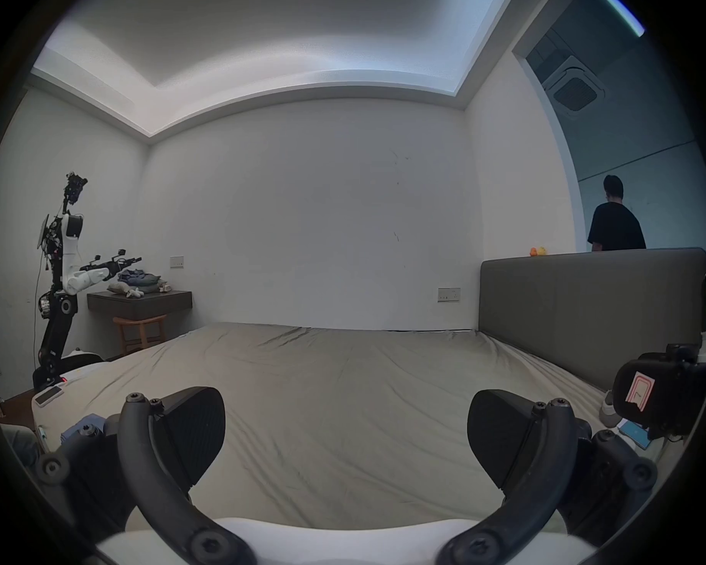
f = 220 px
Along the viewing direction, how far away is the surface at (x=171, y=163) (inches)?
Looks like 54.4 in.
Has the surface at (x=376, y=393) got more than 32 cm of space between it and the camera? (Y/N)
Y
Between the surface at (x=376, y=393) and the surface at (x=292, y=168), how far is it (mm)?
It's about 1495 mm.
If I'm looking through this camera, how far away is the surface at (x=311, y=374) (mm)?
Somewhere near 786 mm.
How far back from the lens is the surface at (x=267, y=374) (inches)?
The camera is 29.9 in from the surface at (x=267, y=374).
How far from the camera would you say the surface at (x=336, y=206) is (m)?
Around 1.424 m.
